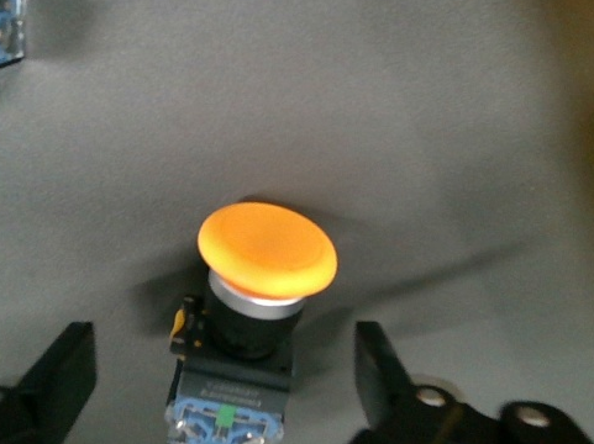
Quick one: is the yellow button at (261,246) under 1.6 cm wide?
No
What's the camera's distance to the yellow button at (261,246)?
13.0 cm
